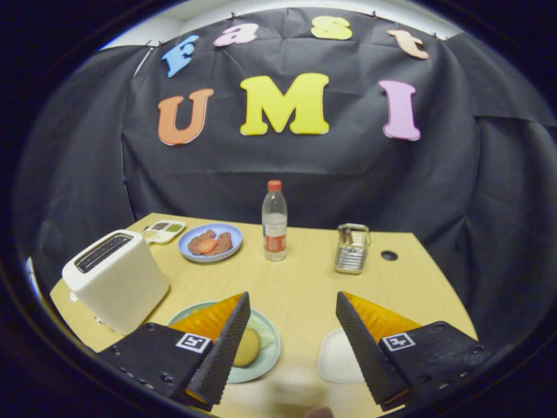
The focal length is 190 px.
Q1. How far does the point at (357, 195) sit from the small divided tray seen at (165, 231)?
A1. roughly 77.3cm

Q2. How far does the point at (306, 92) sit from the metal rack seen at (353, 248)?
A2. roughly 66.7cm

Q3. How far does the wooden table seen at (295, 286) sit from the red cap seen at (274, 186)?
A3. roughly 26.5cm

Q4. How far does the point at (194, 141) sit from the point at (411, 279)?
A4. roughly 99.5cm

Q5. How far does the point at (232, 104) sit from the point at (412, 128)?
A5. roughly 75.2cm

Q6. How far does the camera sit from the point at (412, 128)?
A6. roughly 54.4cm

